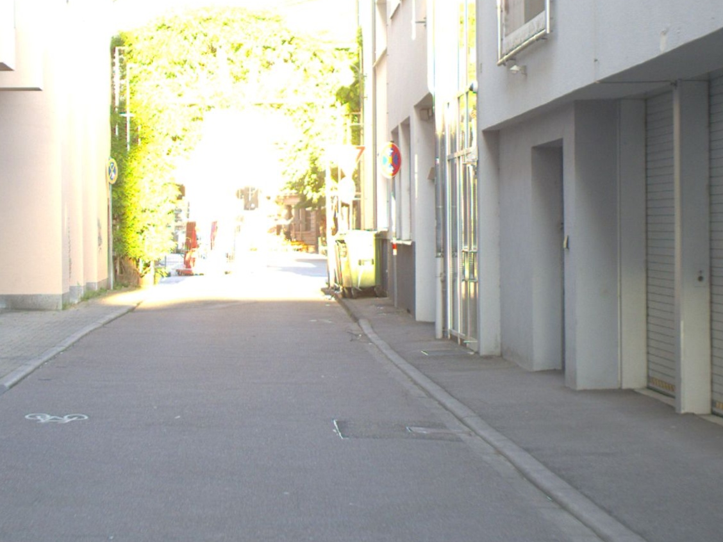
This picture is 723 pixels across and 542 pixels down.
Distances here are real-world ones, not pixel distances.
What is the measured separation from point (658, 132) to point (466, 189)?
30.9ft

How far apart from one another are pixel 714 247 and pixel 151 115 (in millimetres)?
38157

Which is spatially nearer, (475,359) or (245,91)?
(475,359)

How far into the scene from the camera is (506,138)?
2539 centimetres

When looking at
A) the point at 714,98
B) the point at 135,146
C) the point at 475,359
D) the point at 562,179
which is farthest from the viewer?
the point at 135,146

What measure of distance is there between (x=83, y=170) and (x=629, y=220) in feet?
66.4

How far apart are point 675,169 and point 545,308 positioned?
384 centimetres

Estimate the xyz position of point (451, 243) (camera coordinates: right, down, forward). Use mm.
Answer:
(1400, -430, 34371)

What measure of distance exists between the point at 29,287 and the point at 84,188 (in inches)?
78.4

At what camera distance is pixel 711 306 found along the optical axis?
17160 millimetres

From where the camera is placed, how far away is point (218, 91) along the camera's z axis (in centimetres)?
5422

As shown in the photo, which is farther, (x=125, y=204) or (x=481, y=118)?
(x=125, y=204)

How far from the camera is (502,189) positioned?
1002 inches

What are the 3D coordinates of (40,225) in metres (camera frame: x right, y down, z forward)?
(-5.66, -0.79, 38.54)

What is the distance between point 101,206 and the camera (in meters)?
43.8

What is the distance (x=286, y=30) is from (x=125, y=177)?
20.4 ft

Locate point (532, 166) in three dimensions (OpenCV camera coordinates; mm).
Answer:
(1888, -1145, 24381)

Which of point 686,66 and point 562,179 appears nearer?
point 686,66

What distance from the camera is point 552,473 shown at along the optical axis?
1399 centimetres

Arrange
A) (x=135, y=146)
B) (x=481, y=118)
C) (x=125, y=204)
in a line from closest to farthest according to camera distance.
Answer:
(x=481, y=118), (x=125, y=204), (x=135, y=146)

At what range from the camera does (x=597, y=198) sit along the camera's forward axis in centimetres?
1991

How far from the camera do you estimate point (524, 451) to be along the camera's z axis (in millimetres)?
15384

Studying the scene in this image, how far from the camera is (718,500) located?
12230 mm
